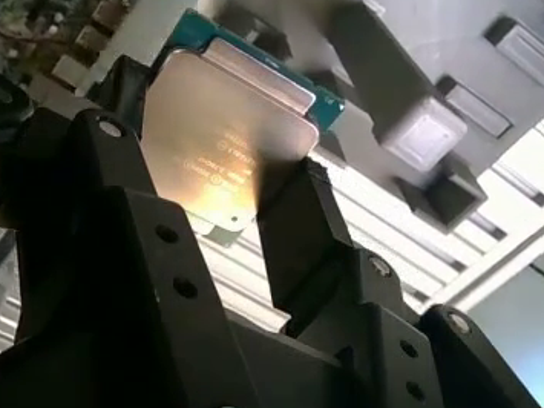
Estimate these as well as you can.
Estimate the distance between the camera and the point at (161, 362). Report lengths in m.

roughly 0.066 metres

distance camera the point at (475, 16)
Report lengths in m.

roughly 0.375 metres

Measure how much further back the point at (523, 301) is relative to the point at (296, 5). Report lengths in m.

roughly 0.190 metres

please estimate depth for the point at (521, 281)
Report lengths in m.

roughly 0.532 metres

